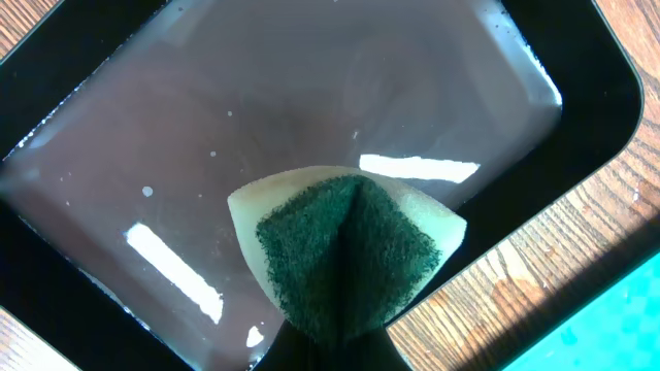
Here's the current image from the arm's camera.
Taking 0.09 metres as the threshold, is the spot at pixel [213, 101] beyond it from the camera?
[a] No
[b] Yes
b
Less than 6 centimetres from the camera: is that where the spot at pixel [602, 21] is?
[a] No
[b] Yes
a
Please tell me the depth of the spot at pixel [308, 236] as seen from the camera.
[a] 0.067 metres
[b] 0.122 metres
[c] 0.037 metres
a
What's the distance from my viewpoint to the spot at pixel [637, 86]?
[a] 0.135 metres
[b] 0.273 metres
a
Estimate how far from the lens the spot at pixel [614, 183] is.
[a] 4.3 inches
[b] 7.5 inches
b
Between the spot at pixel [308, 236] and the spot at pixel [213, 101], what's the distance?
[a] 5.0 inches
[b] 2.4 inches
a
